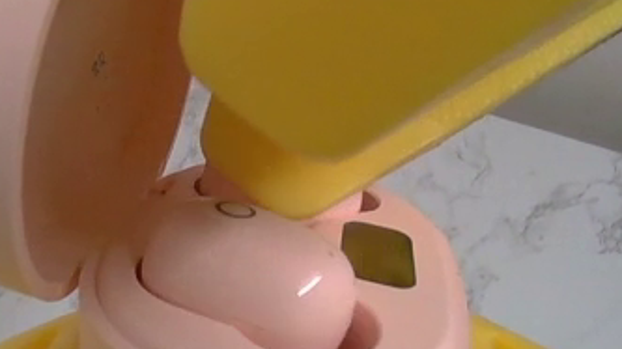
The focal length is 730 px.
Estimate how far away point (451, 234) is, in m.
0.550
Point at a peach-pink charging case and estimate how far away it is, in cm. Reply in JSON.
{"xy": [60, 75], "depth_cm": 7.7}
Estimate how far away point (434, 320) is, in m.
0.068
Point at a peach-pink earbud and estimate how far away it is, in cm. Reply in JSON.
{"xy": [240, 265], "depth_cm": 6.4}
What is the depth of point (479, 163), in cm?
62.3
